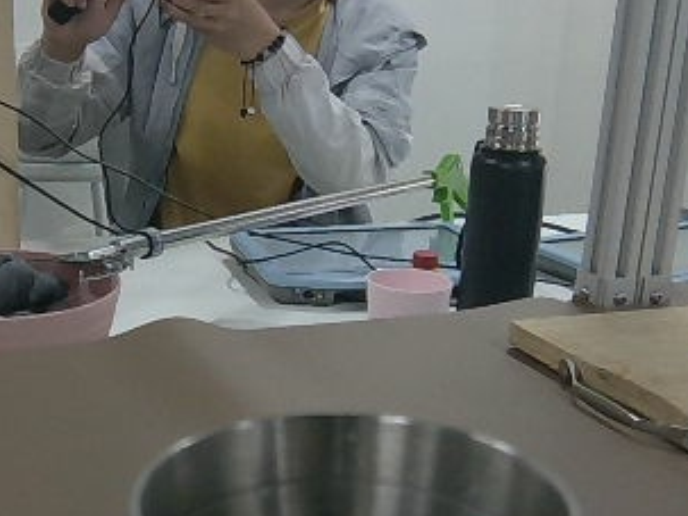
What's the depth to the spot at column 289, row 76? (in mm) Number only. 1351
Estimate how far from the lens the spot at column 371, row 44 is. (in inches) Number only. 61.3
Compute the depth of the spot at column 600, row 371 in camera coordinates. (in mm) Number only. 632
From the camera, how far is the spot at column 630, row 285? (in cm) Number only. 79.3
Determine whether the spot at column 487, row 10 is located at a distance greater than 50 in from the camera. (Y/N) Y.
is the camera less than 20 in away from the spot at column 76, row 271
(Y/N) N.
